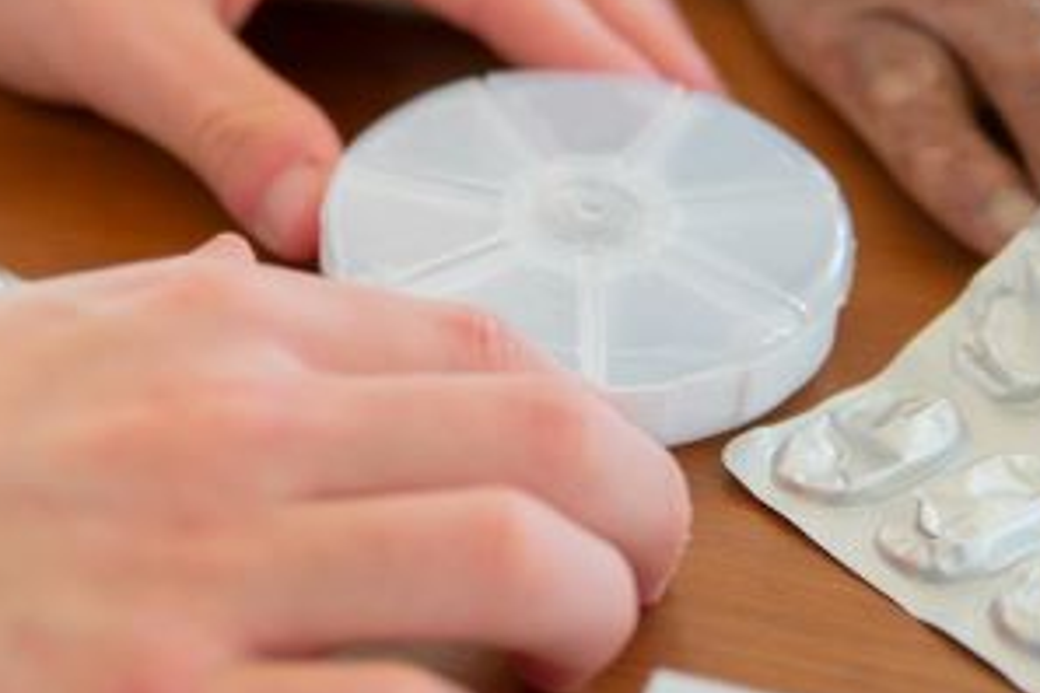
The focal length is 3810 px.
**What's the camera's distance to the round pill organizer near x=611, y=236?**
62.2 centimetres.

